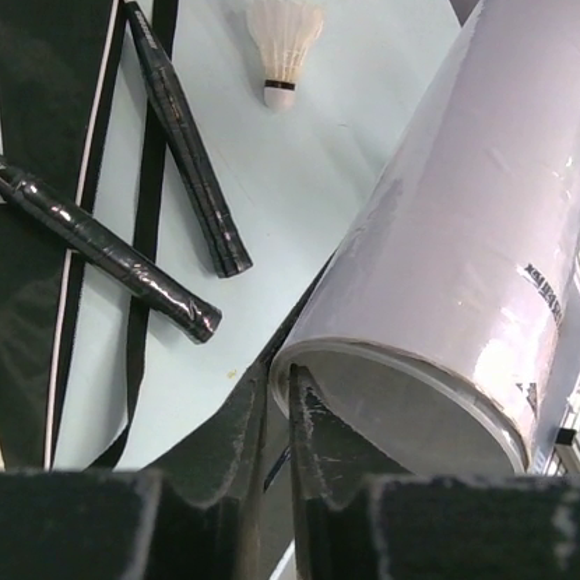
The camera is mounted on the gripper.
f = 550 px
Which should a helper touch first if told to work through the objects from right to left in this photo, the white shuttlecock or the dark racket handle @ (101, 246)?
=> the white shuttlecock
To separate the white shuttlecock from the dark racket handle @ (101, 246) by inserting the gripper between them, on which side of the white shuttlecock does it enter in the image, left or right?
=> left
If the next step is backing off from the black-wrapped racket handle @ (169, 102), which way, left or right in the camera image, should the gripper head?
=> right
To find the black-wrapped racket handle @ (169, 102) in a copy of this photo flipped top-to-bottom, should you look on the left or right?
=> left
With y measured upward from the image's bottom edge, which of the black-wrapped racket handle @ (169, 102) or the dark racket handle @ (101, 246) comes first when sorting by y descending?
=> the black-wrapped racket handle
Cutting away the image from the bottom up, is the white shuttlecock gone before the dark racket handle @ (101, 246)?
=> no
